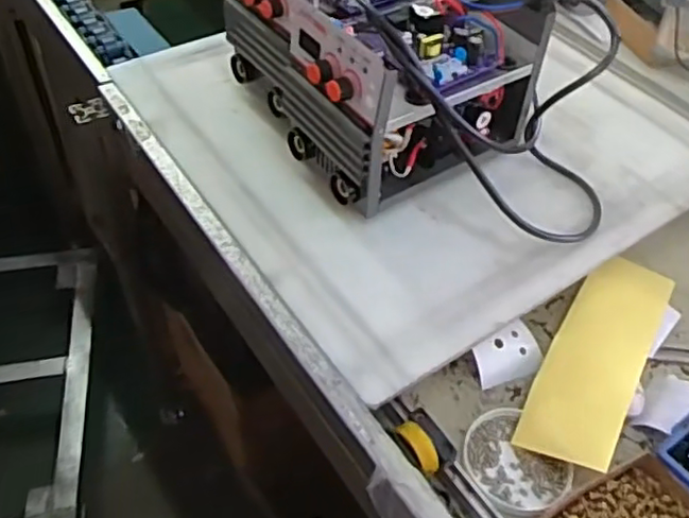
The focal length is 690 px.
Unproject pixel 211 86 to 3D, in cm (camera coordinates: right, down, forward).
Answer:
(-17.0, -22.2, 87.6)

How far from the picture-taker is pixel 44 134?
4.582ft

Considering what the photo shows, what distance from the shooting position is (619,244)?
2.399 ft

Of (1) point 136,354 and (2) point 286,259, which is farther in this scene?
(1) point 136,354

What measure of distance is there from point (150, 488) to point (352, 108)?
91.8cm

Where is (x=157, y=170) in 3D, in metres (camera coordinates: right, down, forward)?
(-0.207, -0.099, 0.769)

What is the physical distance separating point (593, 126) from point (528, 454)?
42.6 cm

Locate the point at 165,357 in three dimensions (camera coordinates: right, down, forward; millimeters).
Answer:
(-331, 180, 1303)

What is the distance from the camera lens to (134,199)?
930mm

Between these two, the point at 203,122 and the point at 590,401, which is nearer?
the point at 590,401

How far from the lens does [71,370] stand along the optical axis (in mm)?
1267

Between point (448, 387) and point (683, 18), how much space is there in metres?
0.575

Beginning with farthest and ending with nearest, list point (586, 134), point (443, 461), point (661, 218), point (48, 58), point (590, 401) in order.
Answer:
point (48, 58), point (586, 134), point (661, 218), point (590, 401), point (443, 461)

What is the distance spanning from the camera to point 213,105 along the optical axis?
2.798 ft

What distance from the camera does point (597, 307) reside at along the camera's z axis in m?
0.738

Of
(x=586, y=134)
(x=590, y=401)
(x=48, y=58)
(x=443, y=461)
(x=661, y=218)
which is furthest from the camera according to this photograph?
(x=48, y=58)

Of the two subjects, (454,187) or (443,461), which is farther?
(454,187)

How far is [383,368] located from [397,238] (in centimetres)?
15.9

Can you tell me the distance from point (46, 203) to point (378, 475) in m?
1.190

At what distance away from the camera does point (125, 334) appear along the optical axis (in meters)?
1.274

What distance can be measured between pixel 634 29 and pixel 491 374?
0.586 m

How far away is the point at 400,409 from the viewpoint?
639 mm

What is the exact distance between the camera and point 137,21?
106.1 cm
